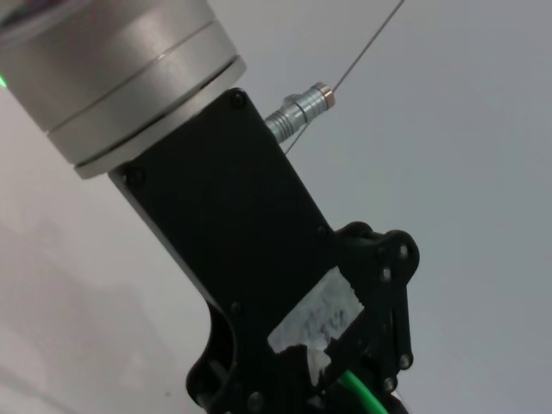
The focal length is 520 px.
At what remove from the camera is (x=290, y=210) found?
0.097 meters

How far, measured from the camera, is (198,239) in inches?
3.59

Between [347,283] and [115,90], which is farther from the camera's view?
[347,283]

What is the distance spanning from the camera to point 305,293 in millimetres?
102

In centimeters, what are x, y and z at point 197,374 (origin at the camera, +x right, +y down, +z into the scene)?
(-1.8, 3.5, 11.0)

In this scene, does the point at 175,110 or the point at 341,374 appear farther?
the point at 341,374

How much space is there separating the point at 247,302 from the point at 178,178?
0.027 m

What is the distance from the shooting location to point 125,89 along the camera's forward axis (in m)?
0.077

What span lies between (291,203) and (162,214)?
0.078ft

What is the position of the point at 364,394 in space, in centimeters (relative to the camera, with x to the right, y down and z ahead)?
(1.8, 4.0, 11.3)

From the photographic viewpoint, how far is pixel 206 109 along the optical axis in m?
0.086

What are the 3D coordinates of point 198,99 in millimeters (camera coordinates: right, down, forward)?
(-13, -17, 81)

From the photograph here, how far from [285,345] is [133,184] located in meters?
0.044

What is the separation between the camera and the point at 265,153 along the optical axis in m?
0.093

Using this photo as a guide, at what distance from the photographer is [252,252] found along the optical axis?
96 millimetres

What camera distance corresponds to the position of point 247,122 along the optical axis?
9.0cm

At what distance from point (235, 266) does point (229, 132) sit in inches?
0.96

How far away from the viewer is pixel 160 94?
0.257 feet

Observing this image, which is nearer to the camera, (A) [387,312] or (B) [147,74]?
(B) [147,74]
